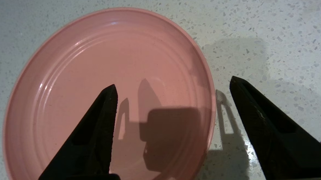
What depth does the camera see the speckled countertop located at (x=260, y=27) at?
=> Looks like 6.6 in.
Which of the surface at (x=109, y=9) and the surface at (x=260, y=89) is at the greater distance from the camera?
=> I'd go with the surface at (x=109, y=9).
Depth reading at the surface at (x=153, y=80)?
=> Roughly 6.7 in.
